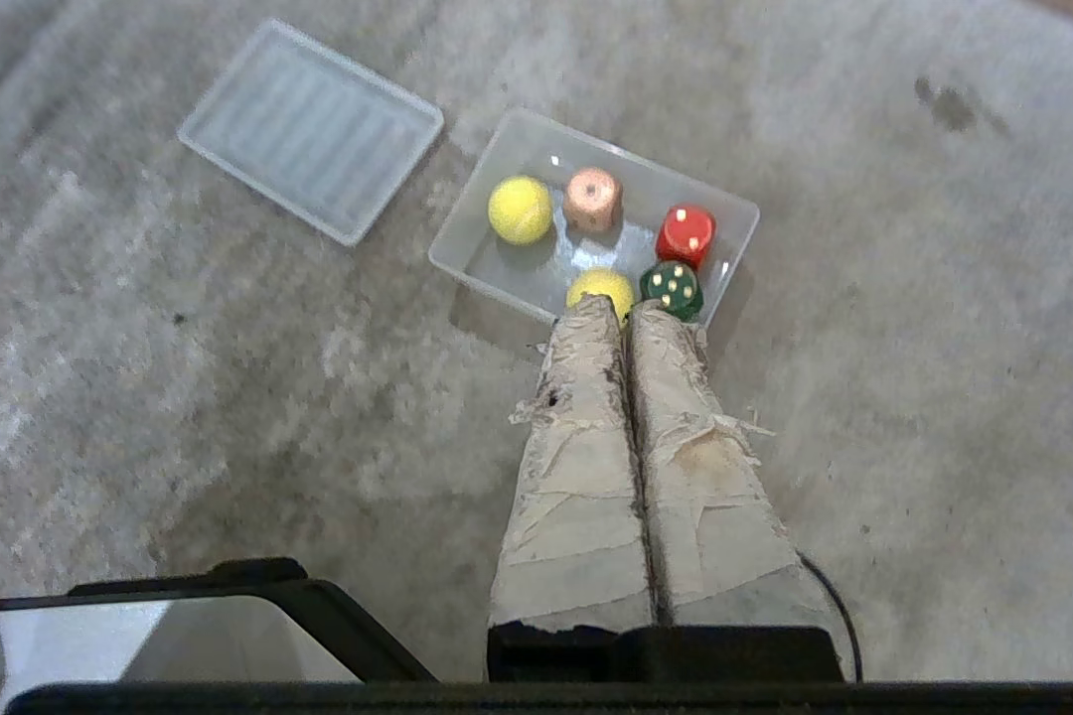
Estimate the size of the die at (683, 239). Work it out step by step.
Actual size ≈ 5.4 cm
Edge pixels: (678, 259), (694, 205)
Size in pixels = √((694 − 678)² + (259 − 205)²) = 56 px
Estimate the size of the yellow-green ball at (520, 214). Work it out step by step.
Actual size ≈ 6.7 cm
Edge pixels: (520, 176), (520, 244)
Size in pixels = 244 − 176 = 68 px
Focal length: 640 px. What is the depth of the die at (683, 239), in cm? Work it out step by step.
Distance from the camera = focal length × actual size / size in pixels = 640 × 5.4 / 56 = 61.7 cm
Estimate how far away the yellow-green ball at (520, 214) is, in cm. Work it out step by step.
Distance from the camera = focal length × actual size / size in pixels = 640 × 6.7 / 68 = 63.1 cm
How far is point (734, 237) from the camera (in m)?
0.59
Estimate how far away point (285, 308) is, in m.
0.69
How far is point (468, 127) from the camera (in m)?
0.71
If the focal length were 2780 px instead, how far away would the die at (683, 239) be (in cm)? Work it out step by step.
Distance from the camera = focal length × actual size / size in pixels = 2780 × 5.4 / 56 = 268.1 cm
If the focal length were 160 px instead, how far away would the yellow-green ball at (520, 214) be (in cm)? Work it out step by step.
Distance from the camera = focal length × actual size / size in pixels = 160 × 6.7 / 68 = 15.8 cm
